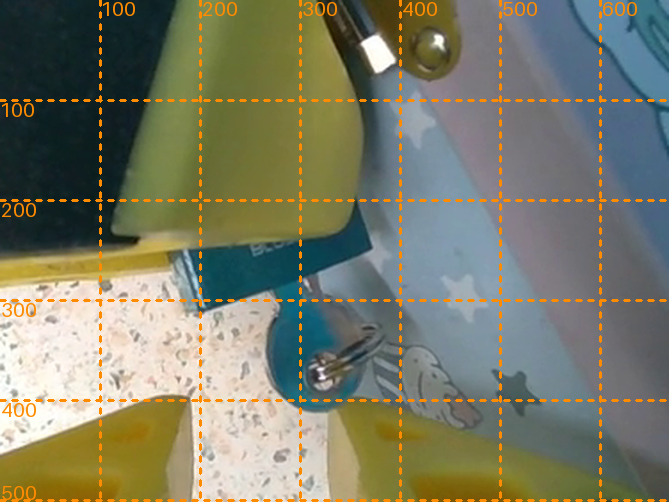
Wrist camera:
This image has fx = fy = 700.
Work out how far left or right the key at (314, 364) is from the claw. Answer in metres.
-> 0.007 m to the right
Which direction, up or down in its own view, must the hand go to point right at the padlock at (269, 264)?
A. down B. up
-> B. up
